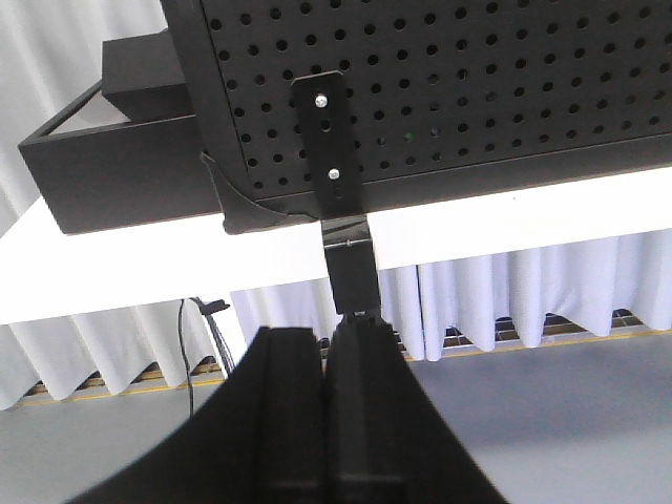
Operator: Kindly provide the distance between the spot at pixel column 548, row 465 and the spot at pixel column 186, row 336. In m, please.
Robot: 0.891 m
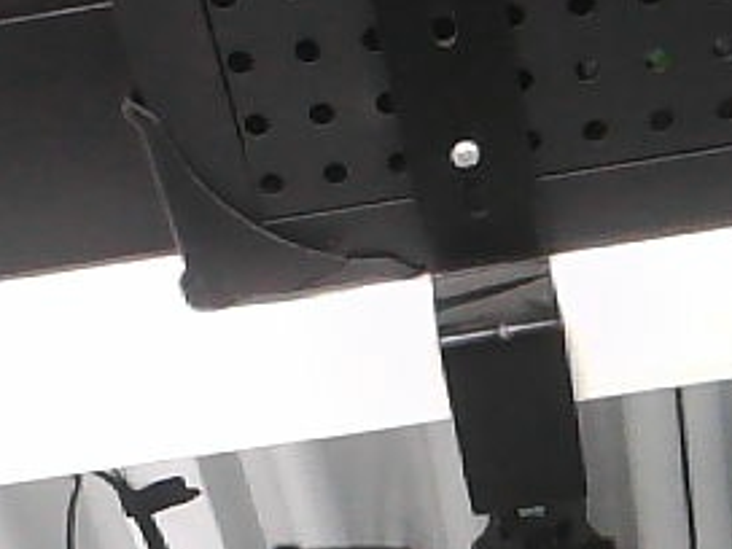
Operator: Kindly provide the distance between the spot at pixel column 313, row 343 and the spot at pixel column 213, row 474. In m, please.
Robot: 0.404 m
